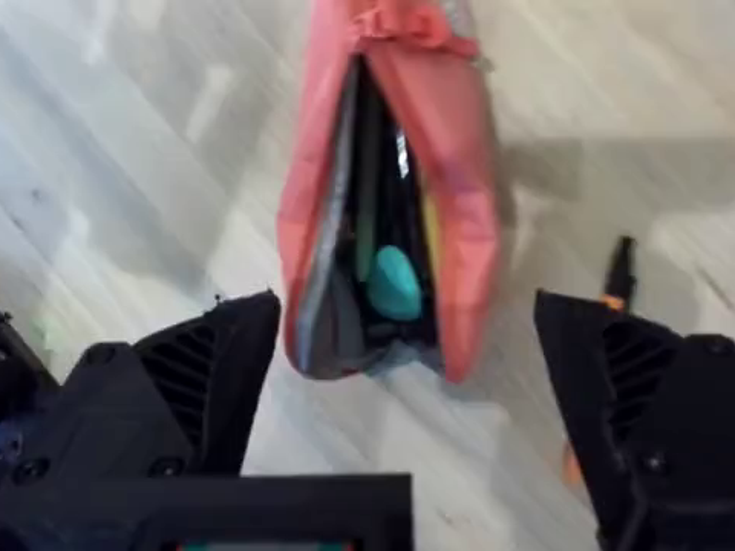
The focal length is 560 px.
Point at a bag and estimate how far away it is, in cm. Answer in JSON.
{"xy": [388, 224], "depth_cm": 29.1}
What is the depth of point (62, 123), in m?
0.371
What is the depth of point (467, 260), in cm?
24.7
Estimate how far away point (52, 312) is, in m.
0.397
